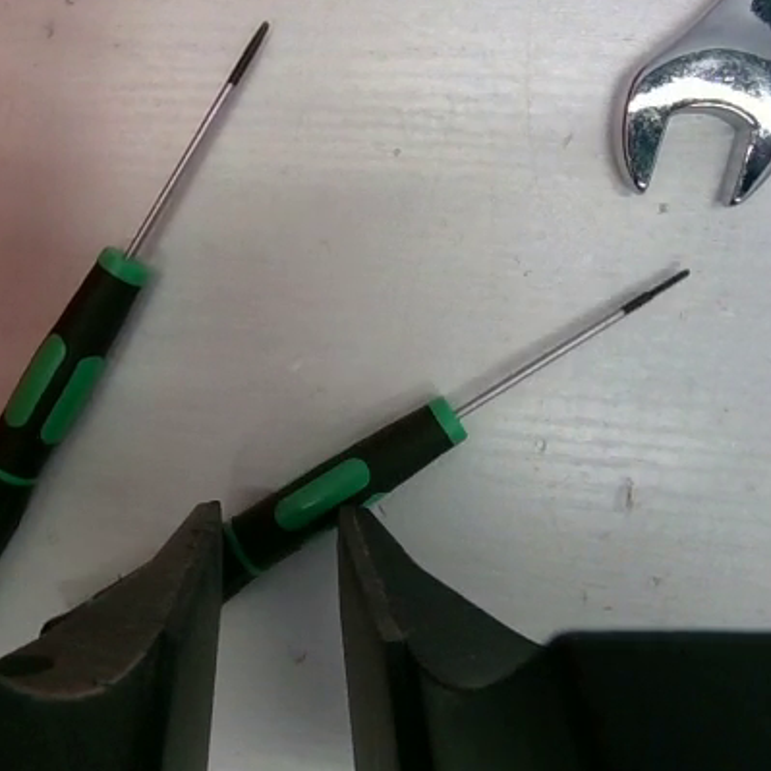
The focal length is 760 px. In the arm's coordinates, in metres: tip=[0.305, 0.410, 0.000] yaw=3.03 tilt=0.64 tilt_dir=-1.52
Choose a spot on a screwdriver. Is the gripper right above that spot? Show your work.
Screwdriver: at (335, 476)
Going straight down, the gripper lands at: (279, 527)
Error right in the image: about 0.011 m
Error up in the image: about 0.010 m
Image right, in the arm's axes = (cos(yaw), sin(yaw)) = (cos(3.03), sin(3.03)) = (-0.994, 0.111)
Image up, in the arm's axes = (-sin(yaw), cos(yaw)) = (-0.111, -0.994)
Move = error right * image right + error up * image up = 0.011 * (-0.994, 0.111) + 0.010 * (-0.111, -0.994) = (-0.012, -0.009) m
Target = tip + move = (0.305, 0.410) + (-0.012, -0.009) = (0.293, 0.401) m
Distance to move = sqrt((-0.012)^2 + (-0.009)^2) = 0.015 m
Lined up (within 0.02 m)? 0.015 < 0.02, so yes
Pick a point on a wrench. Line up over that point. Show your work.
Wrench: at (713, 80)
Going straight down, the gripper lands at: (279, 527)
Error right in the image: about 0.076 m
Error up in the image: about 0.083 m
Image right, in the arm's axes = (cos(yaw), sin(yaw)) = (cos(3.03), sin(3.03)) = (-0.994, 0.111)
Image up, in the arm's axes = (-sin(yaw), cos(yaw)) = (-0.111, -0.994)
Move = error right * image right + error up * image up = 0.076 * (-0.994, 0.111) + 0.083 * (-0.111, -0.994) = (-0.085, -0.074) m
Target = tip + move = (0.305, 0.410) + (-0.085, -0.074) = (0.220, 0.336) m
Distance to move = sqrt((-0.085)^2 + (-0.074)^2) = 0.113 m
Already lined up (within 0.02 m)? 0.113 >= 0.02, so no
